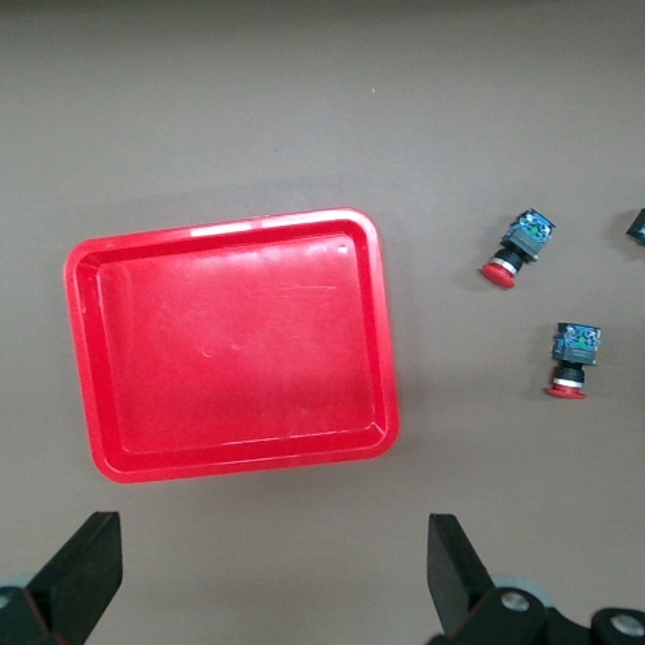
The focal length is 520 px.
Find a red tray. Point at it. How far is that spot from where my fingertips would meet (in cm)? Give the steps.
Where the fingertips would meet: at (276, 525), depth ≈ 16.4 cm
Red tray: at (234, 343), depth ≈ 57.2 cm
Ahead = object depth − fingertip depth = 57.2 − 16.4 = 40.8 cm
Right of the fingertips ≈ -7.2 cm
Down from the fingertips ≈ -4.6 cm
Distance = √(ahead² + right² + down²) = √(40.8² + (-7.2)² + (-4.6)²) = 41.7 cm
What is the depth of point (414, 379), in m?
0.572
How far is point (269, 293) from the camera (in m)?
0.567
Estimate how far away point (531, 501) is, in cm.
57.9
